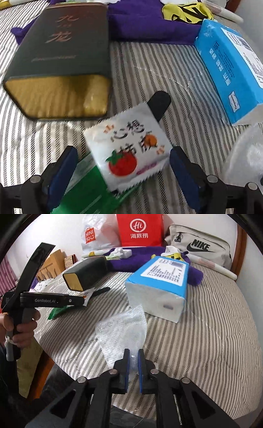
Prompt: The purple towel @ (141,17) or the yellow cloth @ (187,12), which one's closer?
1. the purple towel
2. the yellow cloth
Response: 1. the purple towel

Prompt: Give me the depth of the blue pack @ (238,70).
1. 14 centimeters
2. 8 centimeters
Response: 1. 14 centimeters

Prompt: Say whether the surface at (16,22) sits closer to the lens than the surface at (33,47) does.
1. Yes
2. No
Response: 2. No

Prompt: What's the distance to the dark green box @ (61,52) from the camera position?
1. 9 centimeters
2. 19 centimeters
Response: 1. 9 centimeters

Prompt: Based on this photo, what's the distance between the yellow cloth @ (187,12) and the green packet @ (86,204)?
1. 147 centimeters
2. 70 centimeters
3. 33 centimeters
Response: 3. 33 centimeters

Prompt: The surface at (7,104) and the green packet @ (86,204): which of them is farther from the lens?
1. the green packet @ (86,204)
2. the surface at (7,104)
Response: 2. the surface at (7,104)

